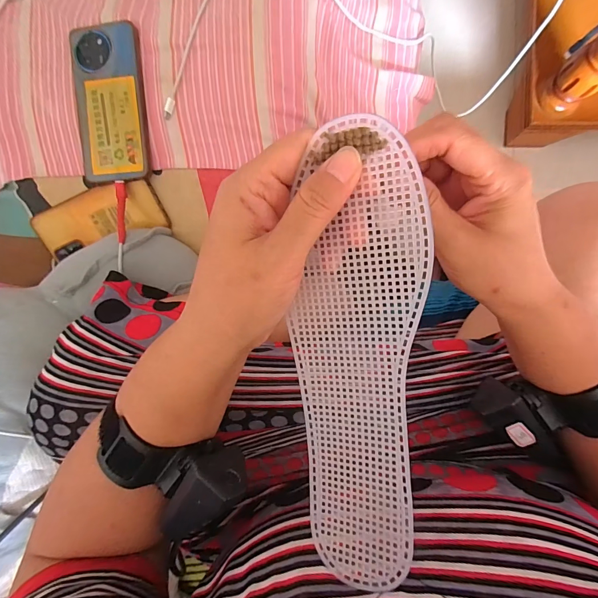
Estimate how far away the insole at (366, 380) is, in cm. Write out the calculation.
Edge pixels: (366, 112), (354, 586)
Actual size ≈ 25.1 cm
Size in pixels = √((366 - 354)² + (586 - 112)²) = 474 px
Focal length ≈ 350 px
Depth = focal length · actual size / size in pixels = 350 · 25.1 / 474 = 18.5 cm
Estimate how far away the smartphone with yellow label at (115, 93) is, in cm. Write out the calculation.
Edge pixels: (101, 24), (118, 181)
Actual size ≈ 17.6 cm
Size in pixels = √((118 - 101)² + (181 - 24)²) = 158 px
Depth = focal length · actual size / size in pixels = 350 · 17.6 / 158 = 39.0 cm
